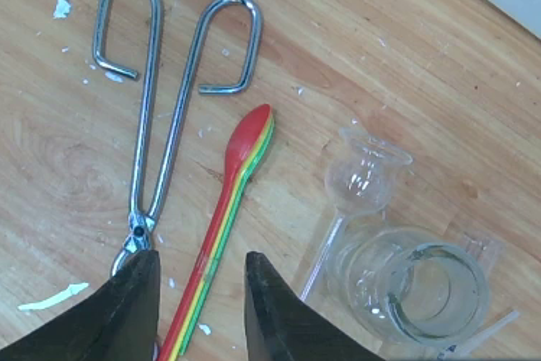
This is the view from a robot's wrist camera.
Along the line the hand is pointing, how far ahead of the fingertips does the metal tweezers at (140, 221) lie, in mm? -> 75
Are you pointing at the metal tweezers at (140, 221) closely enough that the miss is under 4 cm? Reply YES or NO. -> NO
